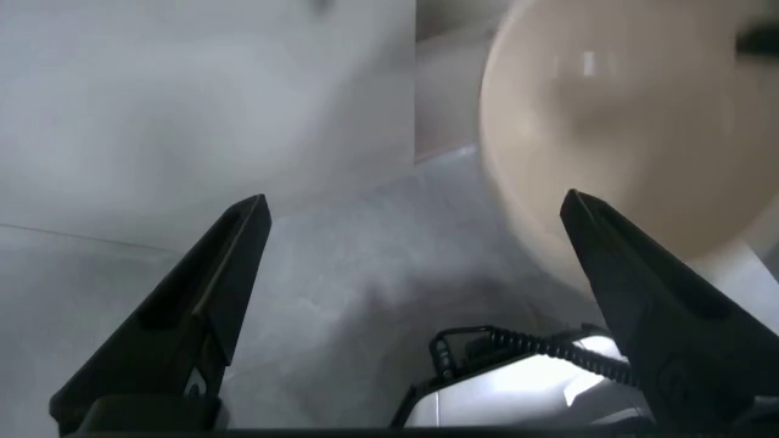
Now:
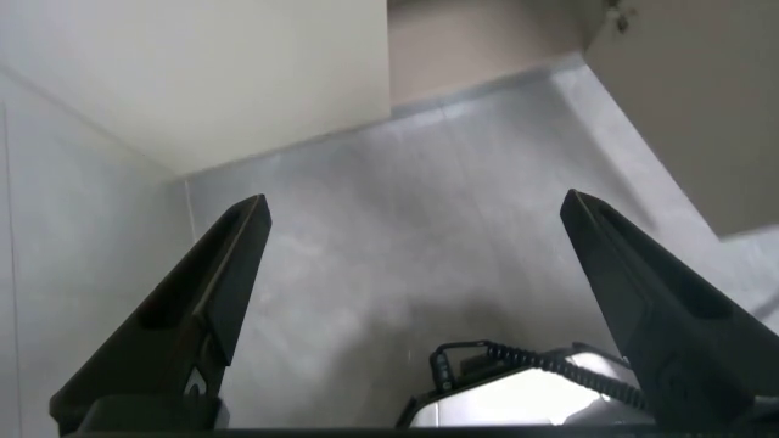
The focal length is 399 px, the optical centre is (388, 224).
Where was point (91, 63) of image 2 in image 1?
[93, 199]
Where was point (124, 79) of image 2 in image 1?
[131, 202]
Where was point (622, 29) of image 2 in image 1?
hidden
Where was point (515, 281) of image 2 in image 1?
hidden
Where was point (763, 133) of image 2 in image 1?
out of view
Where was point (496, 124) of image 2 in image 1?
hidden
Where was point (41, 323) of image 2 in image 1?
out of view
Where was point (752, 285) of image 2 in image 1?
out of view
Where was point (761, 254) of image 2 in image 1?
out of view
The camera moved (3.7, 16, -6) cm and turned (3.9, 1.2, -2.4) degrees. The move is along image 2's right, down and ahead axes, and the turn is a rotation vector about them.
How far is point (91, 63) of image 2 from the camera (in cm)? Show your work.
In image 1: (93, 199)
Lens distortion: small
Corrected for the turn = (93, 199) rotated by (-3.9, -1.2, 2.4) degrees = (82, 213)
Disparity in y = 213 - 63 = 150 px
Pixels from centre = 213 - 224 = -11 px
Depth = (focal length * move down - pixels from centre * move ahead) / disparity = (399 * 16 - (-11) * (-6)) / 150 = (6384 - 66) / 150 = 6318 / 150 = 42.1 cm
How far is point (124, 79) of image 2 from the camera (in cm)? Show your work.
In image 1: (131, 202)
Lens distortion: small
Corrected for the turn = (131, 202) rotated by (-3.9, -1.2, 2.4) degrees = (120, 218)
Disparity in y = 218 - 79 = 139 px
Pixels from centre = 218 - 224 = -6 px
Depth = (focal length * move down - pixels from centre * move ahead) / disparity = (399 * 16 - (-6) * (-6)) / 139 = (6384 - 36) / 139 = 6348 / 139 = 45.7 cm
